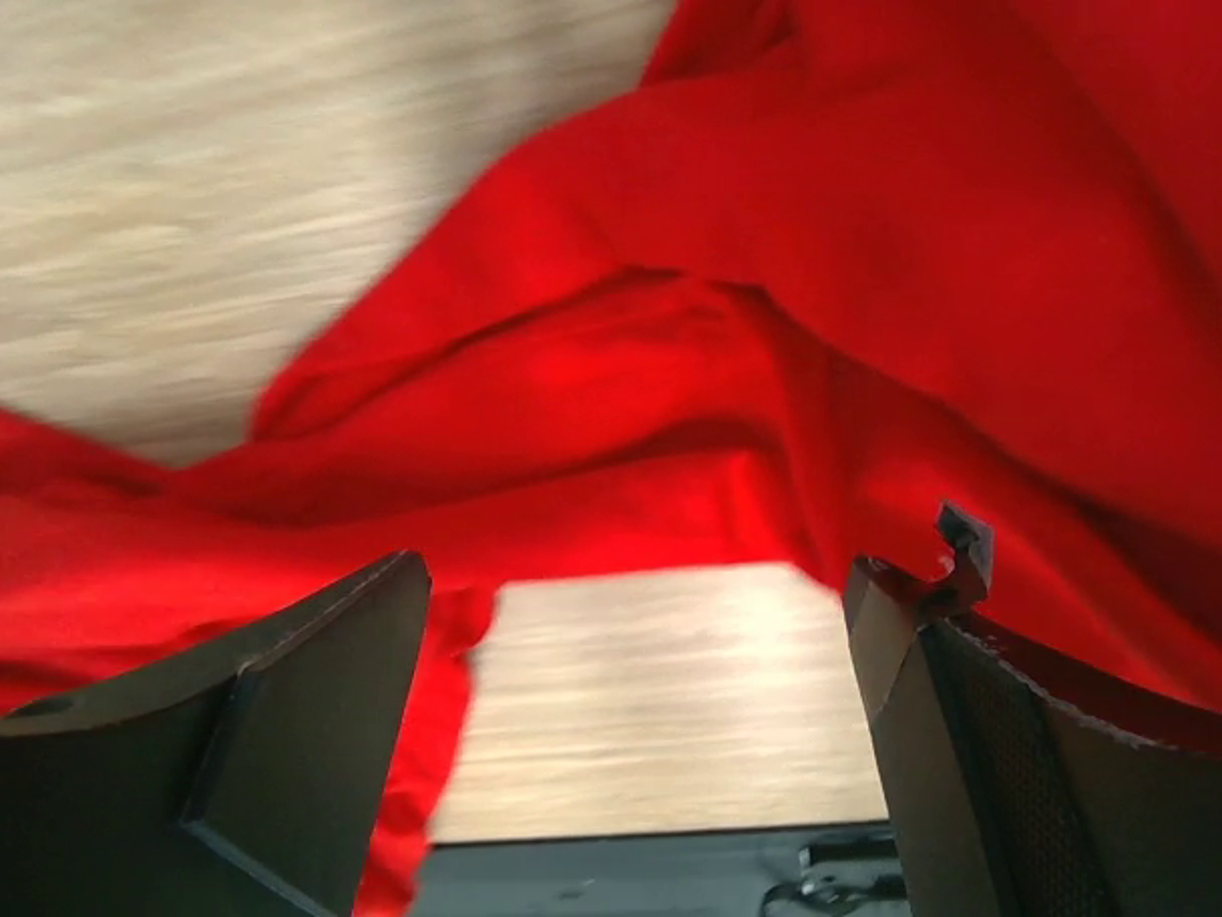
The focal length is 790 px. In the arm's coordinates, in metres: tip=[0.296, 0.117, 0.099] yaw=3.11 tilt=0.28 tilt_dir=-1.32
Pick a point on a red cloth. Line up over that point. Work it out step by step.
Red cloth: pixel (887, 256)
Spot straight below the gripper: (660, 389)
Error right in the image ≈ 0.052 m
Error up in the image ≈ 0.042 m
Image right, in the arm's axes = (cos(yaw), sin(yaw)) = (cos(3.11), sin(3.11)) = (-1.000, 0.032)
Image up, in the arm's axes = (-sin(yaw), cos(yaw)) = (-0.032, -1.000)
Move = error right · image right + error up · image up = 0.052 · (-1.000, 0.032) + 0.042 · (-0.032, -1.000) = (-0.053, -0.040) m
Goal = tip + move = (0.296, 0.117) + (-0.053, -0.040) = (0.243, 0.077) m
Distance to move = √((-0.053)² + (-0.040)²) = 0.066 m
Already lined up (within 0.02 m)? 0.066 ≥ 0.02, so no
